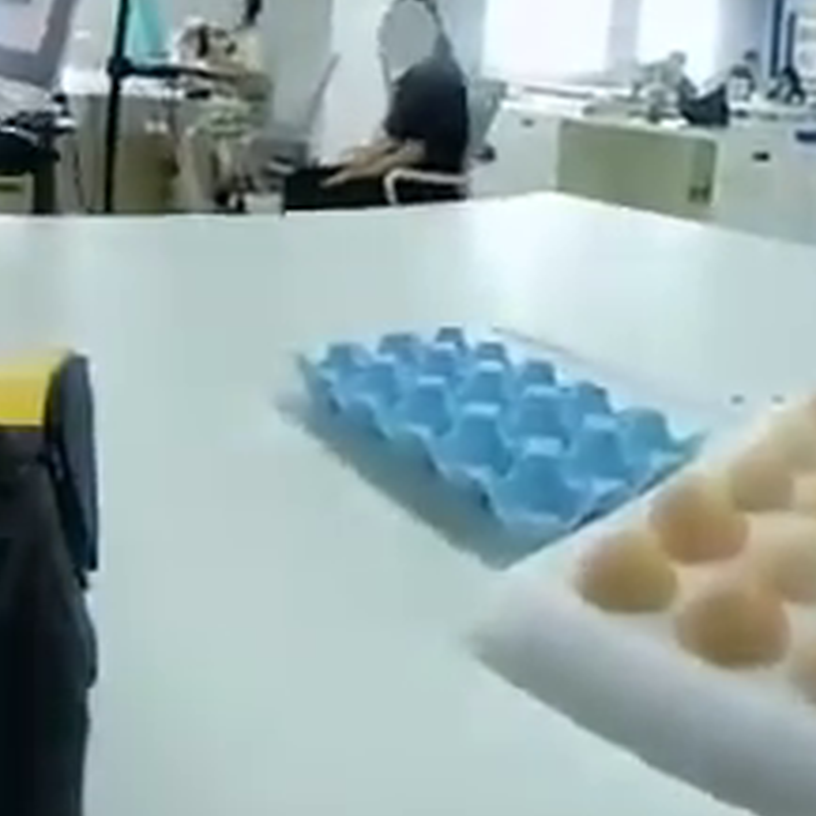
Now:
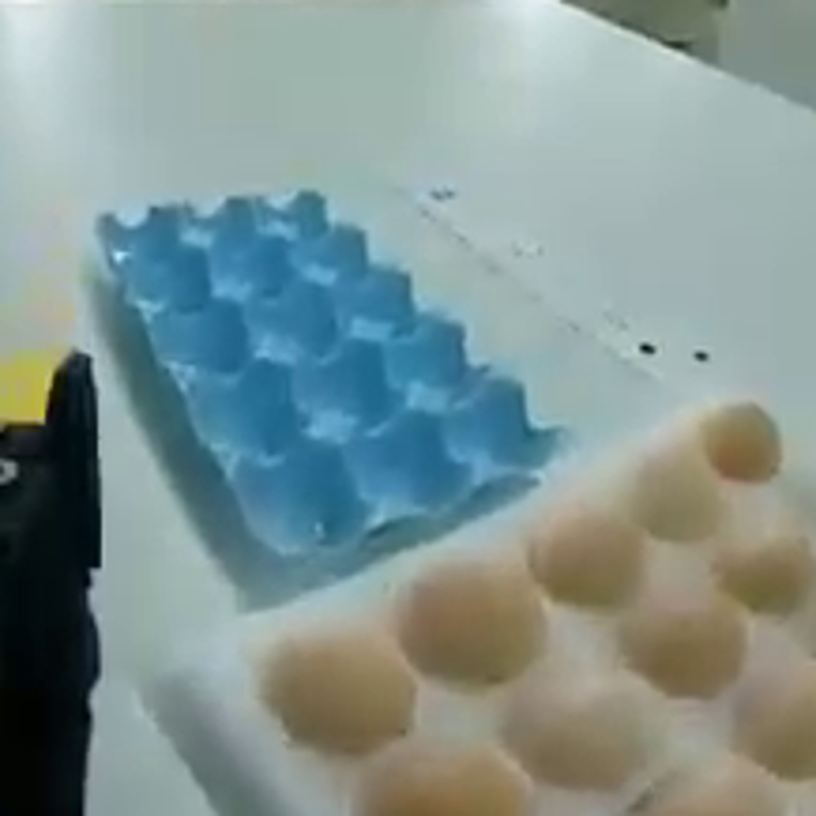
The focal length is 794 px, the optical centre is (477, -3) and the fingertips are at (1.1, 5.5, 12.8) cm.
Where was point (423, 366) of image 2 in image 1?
[587, 409]
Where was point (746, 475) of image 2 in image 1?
out of view
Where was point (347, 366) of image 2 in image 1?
[534, 414]
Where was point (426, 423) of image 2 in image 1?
[605, 438]
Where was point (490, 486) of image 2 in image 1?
[667, 468]
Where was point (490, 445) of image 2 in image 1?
[656, 446]
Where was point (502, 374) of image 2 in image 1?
[645, 408]
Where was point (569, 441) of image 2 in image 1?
[710, 437]
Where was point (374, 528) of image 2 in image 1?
[597, 498]
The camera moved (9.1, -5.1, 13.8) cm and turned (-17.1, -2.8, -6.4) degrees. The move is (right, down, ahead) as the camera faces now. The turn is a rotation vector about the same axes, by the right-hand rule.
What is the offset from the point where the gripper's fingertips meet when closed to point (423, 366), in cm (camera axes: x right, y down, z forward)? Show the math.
In image 1: (587, 409)
Lens distortion: too large to triangulate
Estimated depth ≈ 33.9 cm
Right of the camera ≈ -2.5 cm
Down from the camera ≈ 17.1 cm
From the fingertips = (right, down, depth) − fingertips = (-2.5, 17.1, 33.9) − (1.1, 5.5, 12.8) = (-3.6, 11.6, 21.1) cm
Between the fingers? no
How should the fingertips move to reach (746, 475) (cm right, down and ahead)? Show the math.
In image 1: out of view, so can't triangulate
Estimated depth ≈ 27.9 cm
Right of the camera ≈ 11.4 cm
Down from the camera ≈ 20.3 cm
From the fingertips = (right, down, depth) − fingertips = (11.4, 20.3, 27.9) − (1.1, 5.5, 12.8) = (10.3, 14.8, 15.1) cm
Between the fingers? no
